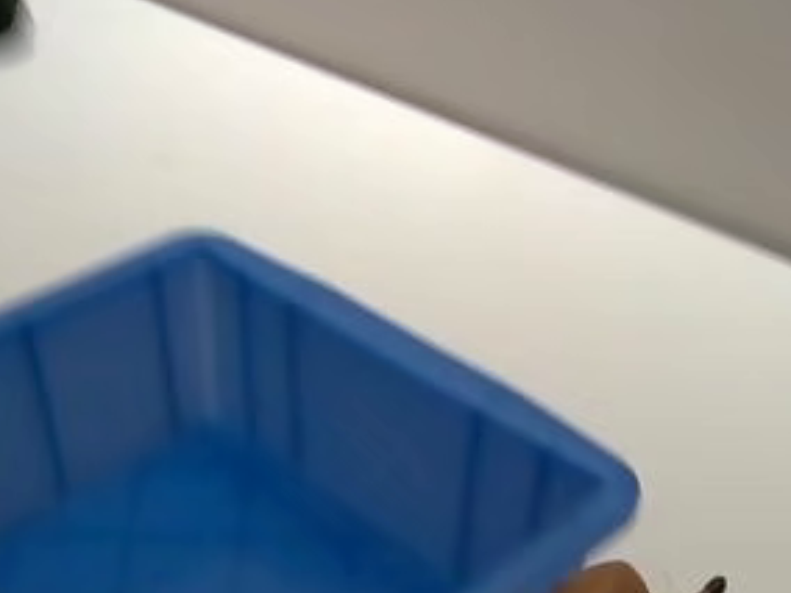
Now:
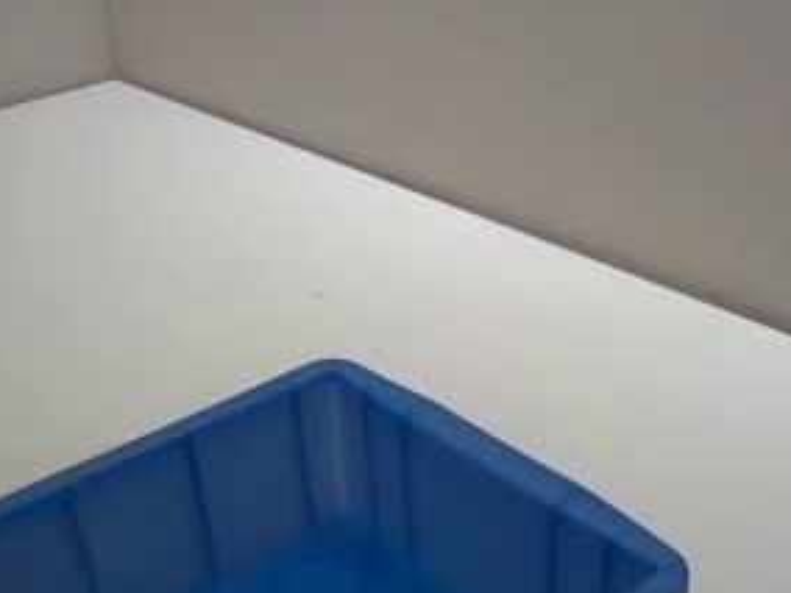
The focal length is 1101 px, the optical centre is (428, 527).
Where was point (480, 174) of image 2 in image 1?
[344, 29]
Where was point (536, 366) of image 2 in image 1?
[419, 248]
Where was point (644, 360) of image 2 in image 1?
[537, 244]
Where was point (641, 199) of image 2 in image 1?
[529, 63]
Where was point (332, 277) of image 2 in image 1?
[180, 141]
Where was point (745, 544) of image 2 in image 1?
[661, 448]
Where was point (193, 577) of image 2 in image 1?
[38, 494]
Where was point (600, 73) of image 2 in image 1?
out of view
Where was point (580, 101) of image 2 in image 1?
out of view
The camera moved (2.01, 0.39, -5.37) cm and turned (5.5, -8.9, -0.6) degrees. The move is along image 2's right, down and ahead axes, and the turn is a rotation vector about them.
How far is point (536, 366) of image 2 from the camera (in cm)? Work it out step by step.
Match in image 1: (419, 248)
Lens distortion: small
With the camera's turn undone = (419, 248) rotated by (-5.5, 8.9, 0.6) degrees = (592, 357)
Shift in x = 592 - 536 = 56 px
Pixels from centre = 592 - 428 = 164 px
Depth = (focal length * move right - pixels from centre * move ahead) / shift = (1101 * 2.01 - 164 * (-5.37)) / 56 = (2213.01 - (-880.68)) / 56 = 3093.69 / 56 = 55.2 cm
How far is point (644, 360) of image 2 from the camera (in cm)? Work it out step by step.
Match in image 1: (537, 244)
Lens distortion: small
With the camera's turn undone = (537, 244) rotated by (-5.5, 8.9, 0.6) degrees = (712, 350)
Shift in x = 712 - 644 = 68 px
Pixels from centre = 712 - 428 = 284 px
Depth = (focal length * move right - pixels from centre * move ahead) / shift = (1101 * 2.01 - 284 * (-5.37)) / 68 = (2213.01 - (-1525.08)) / 68 = 3738.09 / 68 = 55.0 cm
